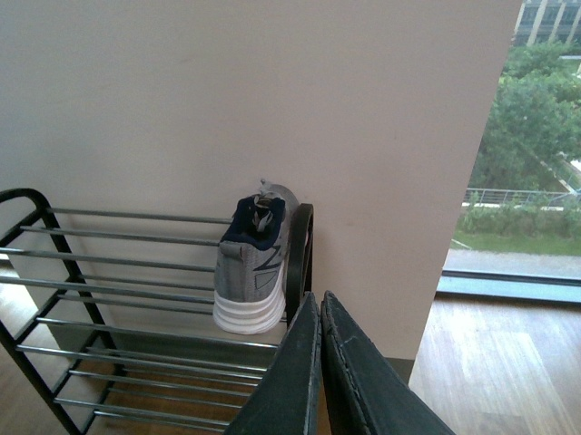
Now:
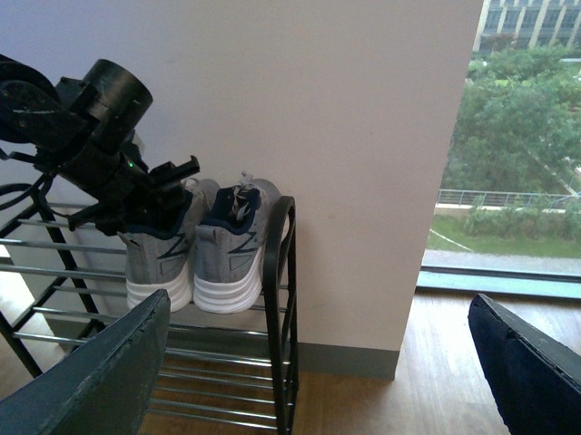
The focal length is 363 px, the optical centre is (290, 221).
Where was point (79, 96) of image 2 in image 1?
moved
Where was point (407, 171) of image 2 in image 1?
[410, 178]
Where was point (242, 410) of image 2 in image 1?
hidden
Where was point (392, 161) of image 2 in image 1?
[395, 167]
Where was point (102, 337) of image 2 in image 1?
on the gripper
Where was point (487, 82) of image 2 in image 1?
hidden
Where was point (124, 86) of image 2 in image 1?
moved
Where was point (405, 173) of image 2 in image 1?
[408, 179]
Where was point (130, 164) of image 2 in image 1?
moved
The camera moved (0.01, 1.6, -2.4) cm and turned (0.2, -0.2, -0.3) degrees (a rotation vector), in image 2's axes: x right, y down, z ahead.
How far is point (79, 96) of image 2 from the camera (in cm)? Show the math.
Same point in image 1: it moved, so can't triangulate
Estimated depth ≈ 30.8 cm
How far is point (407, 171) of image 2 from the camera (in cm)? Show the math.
Same point in image 1: (410, 178)
Lens distortion: small
With the camera's turn undone = (410, 178) rotated by (-0.2, 0.2, 0.3) degrees = (412, 180)
Shift in y = 180 - 171 = 9 px, too small to triangulate
Estimated depth ≈ 56.8 cm
